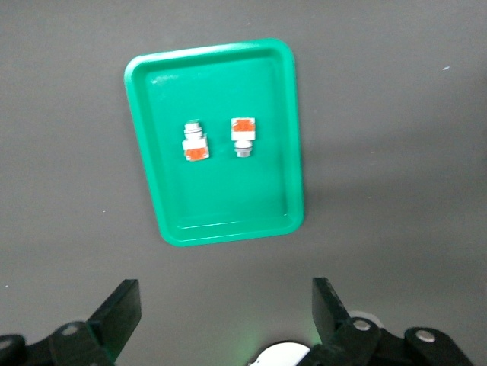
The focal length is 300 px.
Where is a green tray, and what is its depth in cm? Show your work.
Location: (224, 197)
Edge pixels: (206, 46), (231, 240)
Size in the image = sqrt((231 - 206)^2 + (240 - 46)^2) = 196 px
Physical size ≈ 33.0 cm
Depth = focal length * physical size / size in the image = 300 * 33.0 / 196 = 50.5 cm
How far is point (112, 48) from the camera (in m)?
0.46
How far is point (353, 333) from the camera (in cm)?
10.0
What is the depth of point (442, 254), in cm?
60.6
